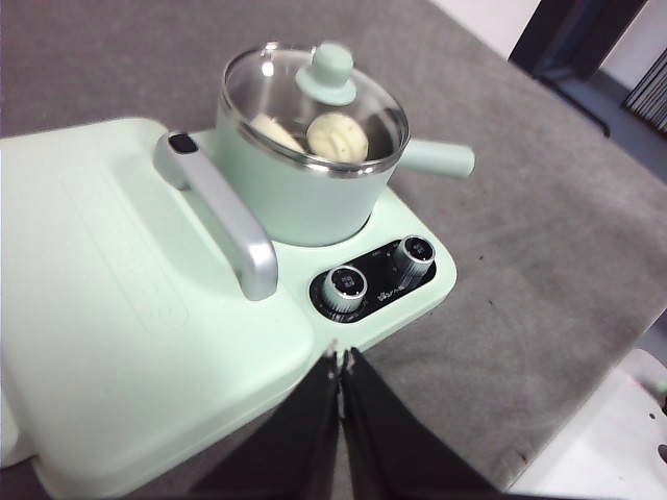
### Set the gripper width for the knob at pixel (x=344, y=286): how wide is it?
34mm

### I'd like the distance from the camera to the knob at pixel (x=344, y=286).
364mm

